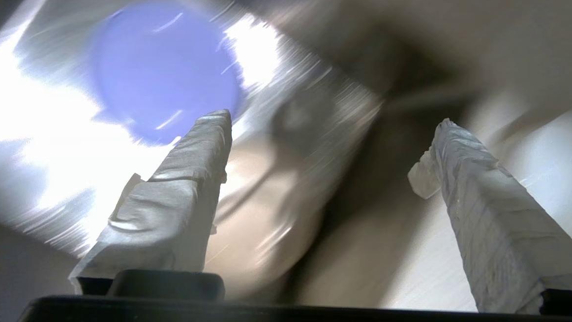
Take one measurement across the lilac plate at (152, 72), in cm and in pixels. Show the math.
True size ≈ 17.9 cm
Edges: (99, 98), (224, 38)
Size in pixels = √((224 − 99)² + (98 − 38)²) = 139 px
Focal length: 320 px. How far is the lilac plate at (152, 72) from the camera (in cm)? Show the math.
Depth = focal length × true size / size in pixels = 320 × 17.9 / 139 = 41.2 cm
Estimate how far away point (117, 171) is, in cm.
41.6
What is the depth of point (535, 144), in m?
0.32
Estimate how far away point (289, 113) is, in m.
0.47
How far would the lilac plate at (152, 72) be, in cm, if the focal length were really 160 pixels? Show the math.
Depth = focal length × true size / size in pixels = 160 × 17.9 / 139 = 20.6 cm
